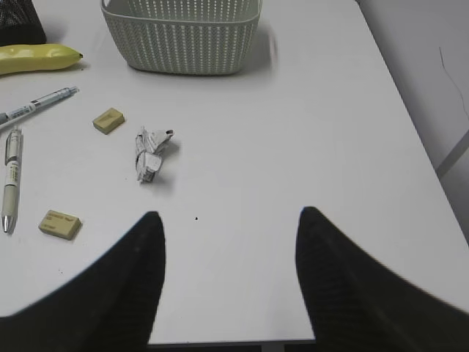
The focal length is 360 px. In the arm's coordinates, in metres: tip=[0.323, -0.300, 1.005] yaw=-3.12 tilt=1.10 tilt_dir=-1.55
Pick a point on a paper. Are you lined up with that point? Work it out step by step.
Paper: at (151, 154)
Where the gripper would land if lowered straight down: below the picture
Error right in the picture ≈ -0.084 m
Error up in the picture ≈ 0.195 m
Picture right, in the arm's axes = (cos(yaw), sin(yaw)) = (cos(-3.12), sin(-3.12)) = (-1.000, -0.022)
Picture up, in the arm's axes = (-sin(yaw), cos(yaw)) = (0.022, -1.000)
Move = error right × picture right + error up × picture up = -0.084 × (-1.000, -0.022) + 0.195 × (0.022, -1.000) = (0.088, -0.193) m
Target = tip + move = (0.323, -0.300) + (0.088, -0.193) = (0.411, -0.493) m
Length of the move = √(0.088² + (-0.193)²) = 0.212 m
Lined up (within 0.02 m)? 0.212 ≥ 0.02, so no
